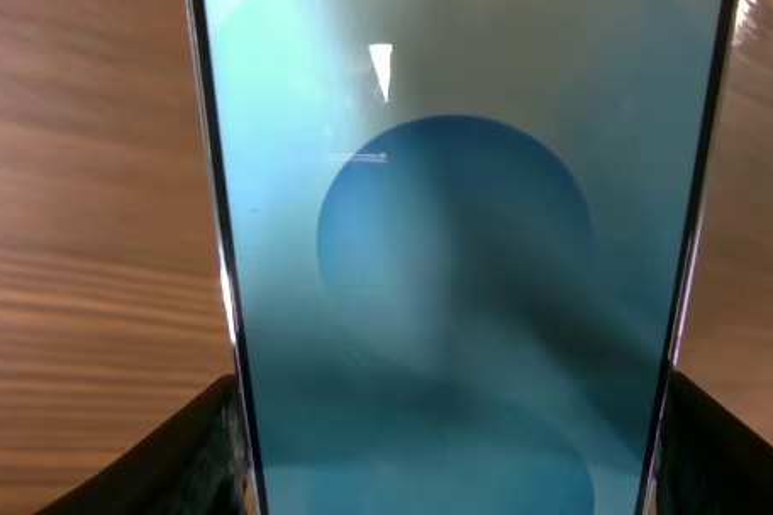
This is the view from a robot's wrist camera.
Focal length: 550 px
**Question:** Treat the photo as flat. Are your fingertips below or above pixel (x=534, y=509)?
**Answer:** above

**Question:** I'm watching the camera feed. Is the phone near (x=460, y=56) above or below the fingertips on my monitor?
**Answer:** above

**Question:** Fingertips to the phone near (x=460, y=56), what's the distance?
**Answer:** 2.3 inches

